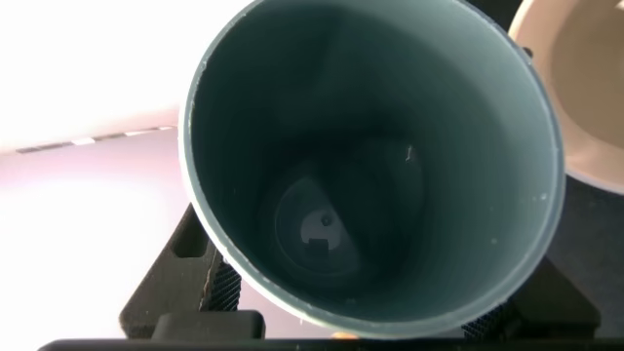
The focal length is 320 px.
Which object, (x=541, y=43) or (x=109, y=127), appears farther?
(x=109, y=127)

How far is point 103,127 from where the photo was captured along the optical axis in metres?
0.480

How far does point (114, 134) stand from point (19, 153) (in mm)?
134

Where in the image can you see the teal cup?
(370, 167)

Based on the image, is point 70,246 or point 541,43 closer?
point 541,43

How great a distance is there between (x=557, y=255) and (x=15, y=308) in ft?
1.893

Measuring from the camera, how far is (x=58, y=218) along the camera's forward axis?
0.437m

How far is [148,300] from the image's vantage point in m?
0.070

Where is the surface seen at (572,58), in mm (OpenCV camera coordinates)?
(95, -41, 111)

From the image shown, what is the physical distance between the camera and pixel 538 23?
0.107 metres

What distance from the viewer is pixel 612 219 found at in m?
0.178

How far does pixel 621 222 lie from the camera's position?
175 mm

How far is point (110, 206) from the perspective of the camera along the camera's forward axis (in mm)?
459

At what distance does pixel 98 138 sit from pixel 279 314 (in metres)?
0.387

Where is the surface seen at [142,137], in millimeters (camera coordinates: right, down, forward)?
(-265, -59, 508)

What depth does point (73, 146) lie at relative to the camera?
1.585ft

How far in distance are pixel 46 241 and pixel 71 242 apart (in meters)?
0.032

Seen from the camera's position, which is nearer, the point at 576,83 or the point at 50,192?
the point at 576,83
